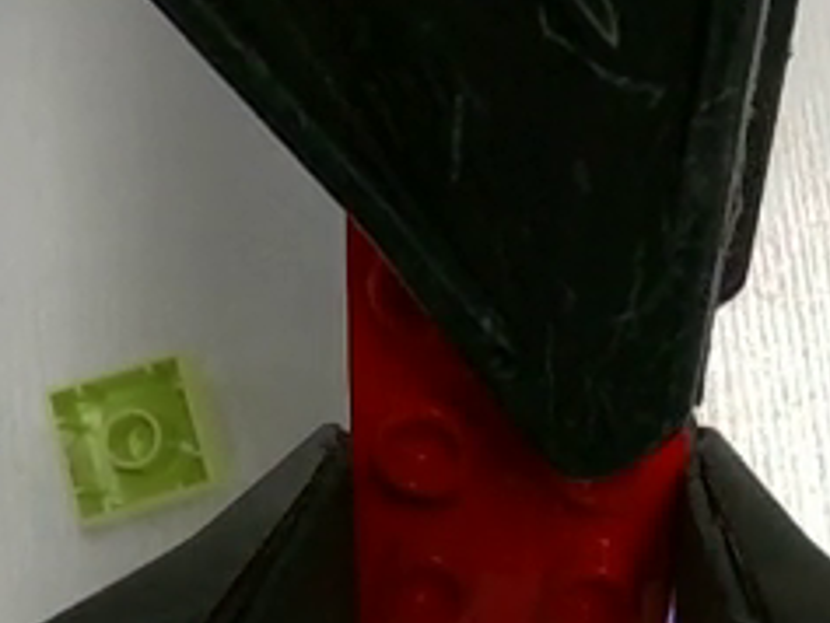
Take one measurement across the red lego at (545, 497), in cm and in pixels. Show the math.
Physical span: about 3.0 cm
Edge pixels: (355, 497), (674, 497)
Span in pixels = 674 - 355 = 319 px
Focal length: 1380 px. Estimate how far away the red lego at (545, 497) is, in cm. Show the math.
Depth = focal length * physical span / span in pixels = 1380 * 3.0 / 319 = 13.0 cm
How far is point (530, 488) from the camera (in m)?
0.129
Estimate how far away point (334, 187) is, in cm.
10.6
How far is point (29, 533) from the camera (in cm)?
32.1
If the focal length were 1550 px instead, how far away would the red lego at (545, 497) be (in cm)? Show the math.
Depth = focal length * physical span / span in pixels = 1550 * 3.0 / 319 = 14.6 cm
